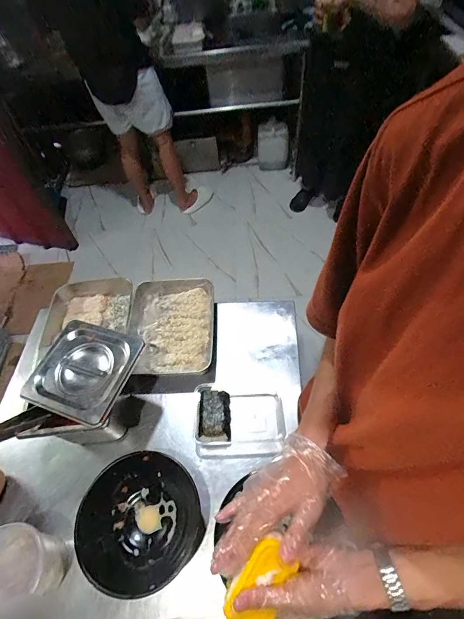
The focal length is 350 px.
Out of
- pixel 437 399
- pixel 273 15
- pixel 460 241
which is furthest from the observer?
pixel 273 15

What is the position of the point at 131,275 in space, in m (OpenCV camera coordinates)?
(-0.645, -0.217, 2.240)

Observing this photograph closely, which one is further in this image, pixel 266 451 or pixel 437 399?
pixel 266 451

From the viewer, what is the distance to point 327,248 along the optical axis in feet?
7.315

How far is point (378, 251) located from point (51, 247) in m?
2.204

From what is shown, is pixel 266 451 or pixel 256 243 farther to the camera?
pixel 256 243

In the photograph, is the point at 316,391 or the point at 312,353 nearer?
the point at 316,391

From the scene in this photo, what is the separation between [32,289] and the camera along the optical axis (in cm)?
194.7

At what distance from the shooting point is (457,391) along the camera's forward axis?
0.841 feet

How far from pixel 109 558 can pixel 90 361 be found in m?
0.314

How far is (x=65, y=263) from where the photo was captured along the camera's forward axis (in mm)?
2135

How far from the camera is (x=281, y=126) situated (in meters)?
2.410

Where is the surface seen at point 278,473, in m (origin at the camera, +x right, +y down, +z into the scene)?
(0.058, 0.203, 0.433)

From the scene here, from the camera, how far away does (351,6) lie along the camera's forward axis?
1.366 meters

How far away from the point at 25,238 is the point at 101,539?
2118 millimetres

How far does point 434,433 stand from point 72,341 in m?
0.589

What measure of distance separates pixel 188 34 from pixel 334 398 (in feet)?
6.460

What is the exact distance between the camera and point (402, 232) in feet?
0.961

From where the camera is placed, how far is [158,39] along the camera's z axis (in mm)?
1697

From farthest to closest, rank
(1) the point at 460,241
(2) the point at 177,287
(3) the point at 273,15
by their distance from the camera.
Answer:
(3) the point at 273,15 > (2) the point at 177,287 > (1) the point at 460,241

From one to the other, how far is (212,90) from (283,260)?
39.58 inches

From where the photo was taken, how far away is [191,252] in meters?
2.197

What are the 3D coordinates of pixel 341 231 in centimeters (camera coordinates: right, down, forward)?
(12.0, -8.5, 38.5)
